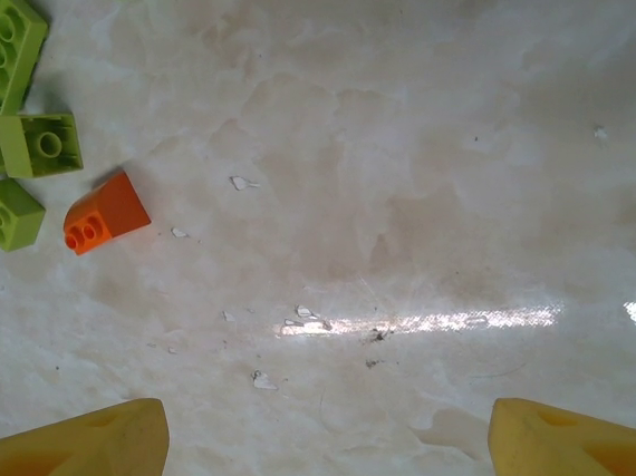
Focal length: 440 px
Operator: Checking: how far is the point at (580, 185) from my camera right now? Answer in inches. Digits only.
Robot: 6.4
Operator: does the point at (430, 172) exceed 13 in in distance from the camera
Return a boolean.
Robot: false
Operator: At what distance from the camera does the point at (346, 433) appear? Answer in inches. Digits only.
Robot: 9.5
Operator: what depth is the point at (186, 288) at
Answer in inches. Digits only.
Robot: 10.0
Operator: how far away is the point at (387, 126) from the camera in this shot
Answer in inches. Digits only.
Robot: 7.3
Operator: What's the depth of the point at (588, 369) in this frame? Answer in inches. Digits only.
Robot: 7.1
